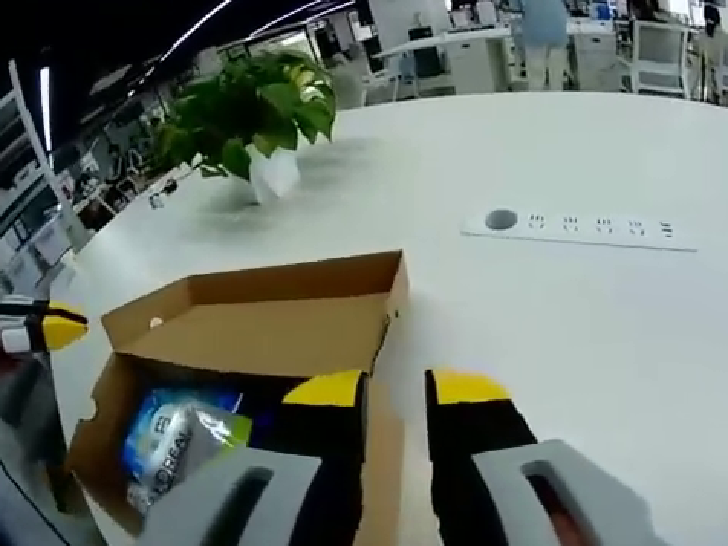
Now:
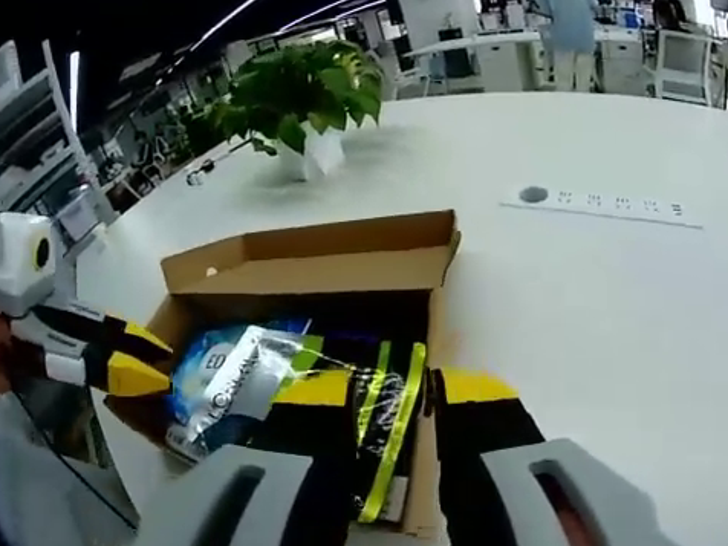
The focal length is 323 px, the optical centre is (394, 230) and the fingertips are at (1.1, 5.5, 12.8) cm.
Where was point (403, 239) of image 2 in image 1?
[346, 285]
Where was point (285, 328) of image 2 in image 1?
[217, 404]
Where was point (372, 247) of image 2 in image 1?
[316, 293]
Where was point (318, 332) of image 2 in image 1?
[247, 413]
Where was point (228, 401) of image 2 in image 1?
[170, 476]
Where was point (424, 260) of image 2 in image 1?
[366, 311]
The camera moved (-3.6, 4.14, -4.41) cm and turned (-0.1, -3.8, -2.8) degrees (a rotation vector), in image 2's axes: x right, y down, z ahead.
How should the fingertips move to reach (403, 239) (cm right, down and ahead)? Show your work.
Match in image 1: (346, 285)
Lens distortion: small
Corrected for the turn = (346, 285) rotated by (0.1, 3.8, 2.8) degrees = (365, 282)
Shift in y = 282 - 239 = 43 px
Pixels from centre = 282 - 230 = 52 px
Depth = (focal length * move down - pixels from centre * move ahead) / shift = (323 * 4.14 - 52 * (-4.41)) / 43 = (1337.22 - (-229.32)) / 43 = 1566.54 / 43 = 36.4 cm
Right of the camera = (x - centre x) * depth / focal length = (403 - 394) * 36.4 / 323 = 1.0 cm
Down from the camera = (y - centre y) * depth / focal length = (239 - 230) * 36.4 / 323 = 1.0 cm
Offset = (right, down, depth) - fingertips = (1.0, 1.0, 36.4) - (1.1, 5.5, 12.8) = (-0.1, -4.5, 23.6) cm
Would the fingertips close on that exact spot? no
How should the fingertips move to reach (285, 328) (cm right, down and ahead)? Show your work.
Match in image 1: (217, 404)
Lens distortion: too large to triangulate
Estimated depth ~ 24.5 cm
Right of the camera ~ -8.9 cm
Down from the camera ~ 8.0 cm
Offset = (right, down, depth) - fingertips = (-8.9, 8.0, 24.5) - (1.1, 5.5, 12.8) = (-10.0, 2.5, 11.7) cm
Would the fingertips close on that exact spot? no
